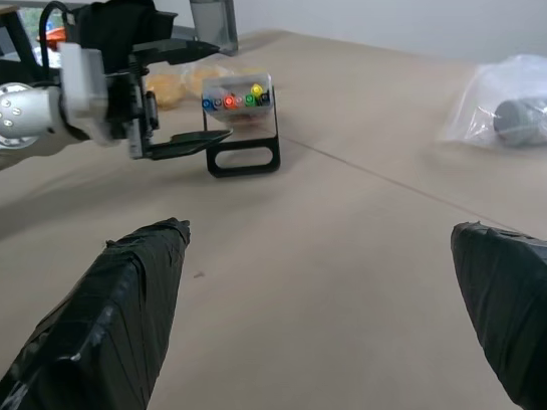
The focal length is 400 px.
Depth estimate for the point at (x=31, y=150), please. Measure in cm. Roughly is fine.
35 cm or so.
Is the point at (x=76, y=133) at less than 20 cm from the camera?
nope
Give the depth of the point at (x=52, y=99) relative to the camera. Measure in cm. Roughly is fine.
Estimated at 33 cm.
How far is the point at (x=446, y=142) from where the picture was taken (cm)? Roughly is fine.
I'd estimate 44 cm.
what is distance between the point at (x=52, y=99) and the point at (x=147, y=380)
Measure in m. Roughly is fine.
They're about 0.33 m apart.
